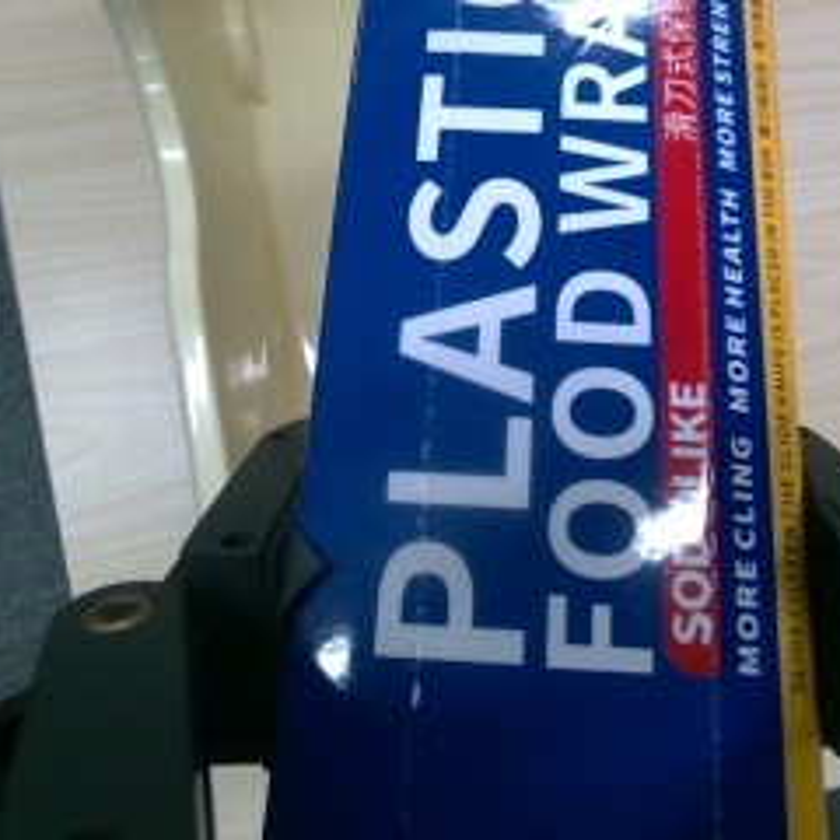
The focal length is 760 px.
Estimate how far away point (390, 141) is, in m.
0.093
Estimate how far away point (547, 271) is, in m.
0.088
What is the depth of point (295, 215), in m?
0.372
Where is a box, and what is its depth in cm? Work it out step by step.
Pixel: (547, 673)
Edge pixels: (313, 420), (796, 420)
Span in pixels = 796 - 313 = 483 px
Physical span ~ 5.3 cm
Distance from the camera = focal length * physical span / span in pixels = 760 * 5.3 / 483 = 8.3 cm
